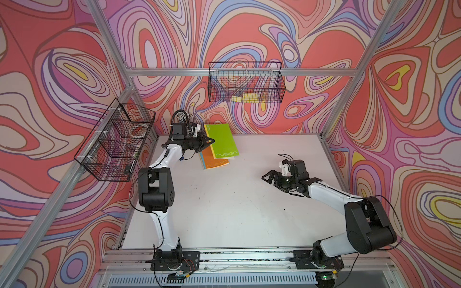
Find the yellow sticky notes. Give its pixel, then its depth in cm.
(252, 98), 83.8 cm
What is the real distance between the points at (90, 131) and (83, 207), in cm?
28.9
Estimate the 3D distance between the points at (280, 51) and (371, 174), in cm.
74.1
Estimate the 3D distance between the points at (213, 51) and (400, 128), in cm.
87.4
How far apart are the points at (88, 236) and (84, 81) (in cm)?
59.8
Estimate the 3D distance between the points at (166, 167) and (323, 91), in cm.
95.2
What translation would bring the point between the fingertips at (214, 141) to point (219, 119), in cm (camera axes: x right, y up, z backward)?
0.7, 16.0, -24.7
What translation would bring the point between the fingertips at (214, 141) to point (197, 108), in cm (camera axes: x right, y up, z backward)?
-12.5, 21.6, -17.5
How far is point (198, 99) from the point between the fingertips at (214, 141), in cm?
31.6
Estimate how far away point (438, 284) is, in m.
0.58
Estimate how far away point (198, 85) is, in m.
0.99
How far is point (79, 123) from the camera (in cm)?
64.2
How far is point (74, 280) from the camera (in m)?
0.62
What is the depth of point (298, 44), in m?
0.84
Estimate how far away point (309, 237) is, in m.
0.82
